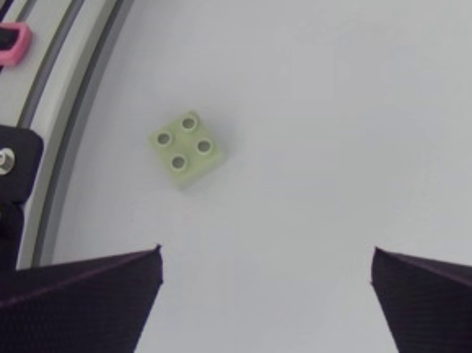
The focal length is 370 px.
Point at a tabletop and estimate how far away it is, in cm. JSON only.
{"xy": [419, 83], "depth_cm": 24.7}
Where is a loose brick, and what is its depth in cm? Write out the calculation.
Position in the image: (187, 148)
Opposite edges: (163, 163), (209, 133)
Span in pixels = √((209 − 163)² + (163 − 133)²) = 55 px
Real span ≈ 3.0 cm
Depth = focal length × real span ÷ span in pixels = 370 × 3.0 ÷ 55 = 20.2 cm
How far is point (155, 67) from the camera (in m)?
0.232
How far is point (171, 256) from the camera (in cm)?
19.8
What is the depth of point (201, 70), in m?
0.234
